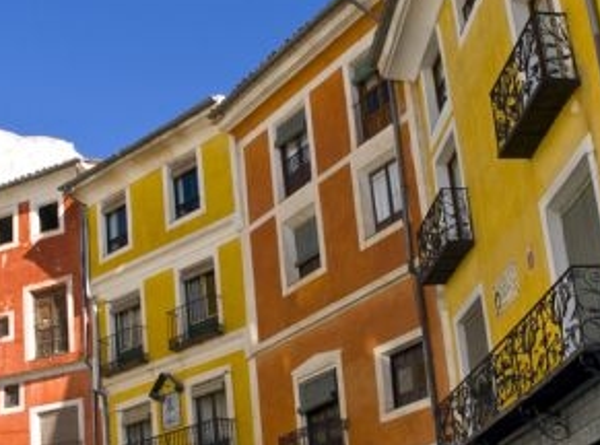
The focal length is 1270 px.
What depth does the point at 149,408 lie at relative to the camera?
29.9 meters

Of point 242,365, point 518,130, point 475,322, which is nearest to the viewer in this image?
point 518,130

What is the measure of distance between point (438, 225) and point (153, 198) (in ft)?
42.4

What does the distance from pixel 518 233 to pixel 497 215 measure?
95 cm

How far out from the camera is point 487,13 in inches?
666

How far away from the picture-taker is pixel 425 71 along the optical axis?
69.9 feet

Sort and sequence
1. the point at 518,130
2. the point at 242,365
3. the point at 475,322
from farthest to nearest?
1. the point at 242,365
2. the point at 475,322
3. the point at 518,130

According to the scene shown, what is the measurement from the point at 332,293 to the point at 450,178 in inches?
189

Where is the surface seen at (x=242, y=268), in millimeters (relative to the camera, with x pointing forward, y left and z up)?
(27666, 1249, -1007)

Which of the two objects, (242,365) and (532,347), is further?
(242,365)

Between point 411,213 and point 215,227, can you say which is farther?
point 215,227

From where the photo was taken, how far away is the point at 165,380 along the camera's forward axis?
2918 cm

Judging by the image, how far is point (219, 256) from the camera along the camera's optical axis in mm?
28486

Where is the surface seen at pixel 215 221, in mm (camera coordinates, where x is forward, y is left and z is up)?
(28731, 1901, 25)

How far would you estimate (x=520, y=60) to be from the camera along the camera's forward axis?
14.7m

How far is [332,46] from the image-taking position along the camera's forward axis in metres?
25.2

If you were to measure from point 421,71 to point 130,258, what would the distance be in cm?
1203

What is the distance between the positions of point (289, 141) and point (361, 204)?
11.6ft

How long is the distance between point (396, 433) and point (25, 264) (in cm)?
1578

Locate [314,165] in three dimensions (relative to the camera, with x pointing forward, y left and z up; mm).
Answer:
(25439, -294, 1139)

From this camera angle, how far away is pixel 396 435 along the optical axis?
21933 mm

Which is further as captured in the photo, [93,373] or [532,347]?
[93,373]

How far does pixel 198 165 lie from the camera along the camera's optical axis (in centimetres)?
2959
